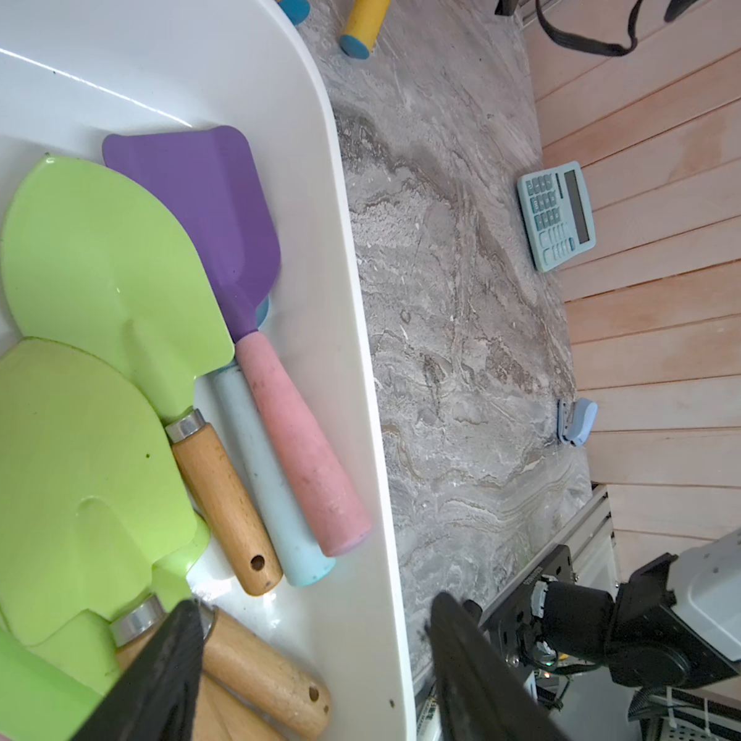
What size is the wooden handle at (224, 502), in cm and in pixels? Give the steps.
Physical size ≈ 7.7 cm
Opposite edges: (189, 436), (270, 590)
Size in pixels = √((270 − 189)² + (590 − 436)²) = 174 px
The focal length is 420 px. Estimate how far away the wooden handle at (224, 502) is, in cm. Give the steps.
Depth = focal length × physical size ÷ size in pixels = 420 × 7.7 ÷ 174 = 18.6 cm
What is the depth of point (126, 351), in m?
0.174
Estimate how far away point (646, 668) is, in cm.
33.2
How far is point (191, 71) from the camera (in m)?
0.191
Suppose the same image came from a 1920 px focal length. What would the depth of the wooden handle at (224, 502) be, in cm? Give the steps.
Depth = focal length × physical size ÷ size in pixels = 1920 × 7.7 ÷ 174 = 85.0 cm
